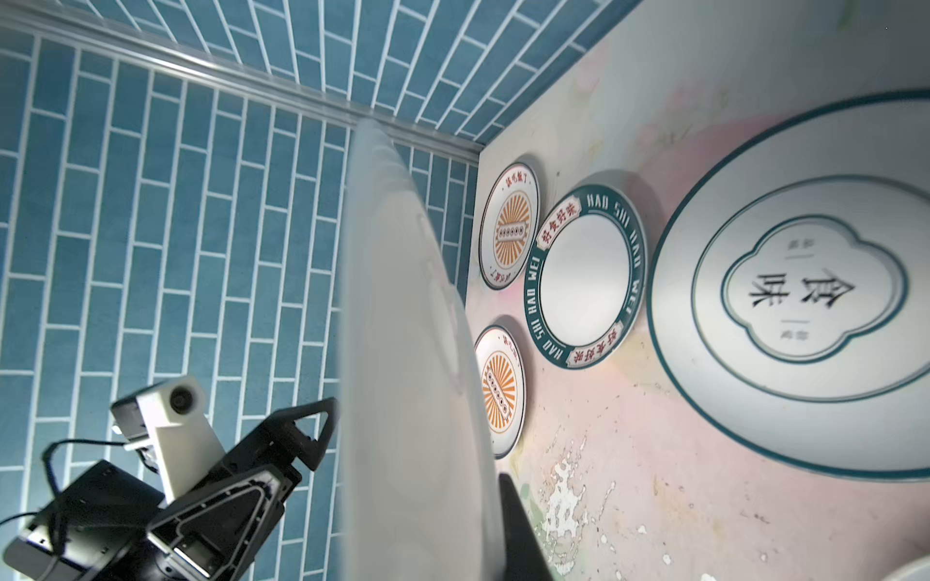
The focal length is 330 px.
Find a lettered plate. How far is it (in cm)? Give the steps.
Location: (789, 289)
Edges: (789, 120), (789, 462)
Size in the image = 462 - 120 = 342 px
True size ≈ 18.9 cm
Distance from the camera = focal length · true size / size in the image = 330 · 18.9 / 342 = 18.2 cm
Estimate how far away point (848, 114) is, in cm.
17.6
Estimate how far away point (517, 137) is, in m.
0.520
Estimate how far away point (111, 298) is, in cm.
48.1
